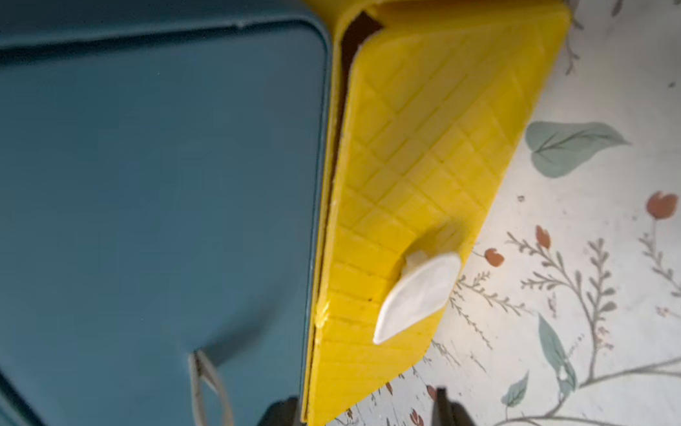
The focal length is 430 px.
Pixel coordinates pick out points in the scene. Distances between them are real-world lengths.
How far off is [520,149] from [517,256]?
0.131ft

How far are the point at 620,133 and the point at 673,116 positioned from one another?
0.045ft

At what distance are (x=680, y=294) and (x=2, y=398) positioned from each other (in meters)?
0.162

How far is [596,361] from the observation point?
0.145 metres

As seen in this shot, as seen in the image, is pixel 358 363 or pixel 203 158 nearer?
pixel 203 158

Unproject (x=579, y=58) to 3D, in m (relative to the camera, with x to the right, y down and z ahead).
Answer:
(0.068, -0.041, 0.117)

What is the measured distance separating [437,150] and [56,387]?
0.105m

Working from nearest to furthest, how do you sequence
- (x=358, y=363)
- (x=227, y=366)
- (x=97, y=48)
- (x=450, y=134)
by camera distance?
(x=97, y=48)
(x=450, y=134)
(x=227, y=366)
(x=358, y=363)

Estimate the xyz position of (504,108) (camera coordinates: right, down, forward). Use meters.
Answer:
(0.049, -0.029, 0.123)

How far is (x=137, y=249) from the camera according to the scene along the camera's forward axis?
0.297 ft

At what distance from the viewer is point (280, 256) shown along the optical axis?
11.6 centimetres

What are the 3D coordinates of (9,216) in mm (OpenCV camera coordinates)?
(-52, 0, 73)

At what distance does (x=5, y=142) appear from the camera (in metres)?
0.066

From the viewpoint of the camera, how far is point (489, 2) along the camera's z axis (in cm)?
10.1

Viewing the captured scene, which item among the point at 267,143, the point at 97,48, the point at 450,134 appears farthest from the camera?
the point at 450,134

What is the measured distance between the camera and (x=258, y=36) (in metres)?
0.075

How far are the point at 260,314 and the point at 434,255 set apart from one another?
0.065m

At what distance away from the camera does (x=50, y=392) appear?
10.5 cm

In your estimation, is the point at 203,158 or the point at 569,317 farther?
the point at 569,317

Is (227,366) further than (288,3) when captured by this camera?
Yes

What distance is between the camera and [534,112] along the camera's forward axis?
5.31 inches

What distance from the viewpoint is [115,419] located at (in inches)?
4.96

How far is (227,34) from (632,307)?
131mm
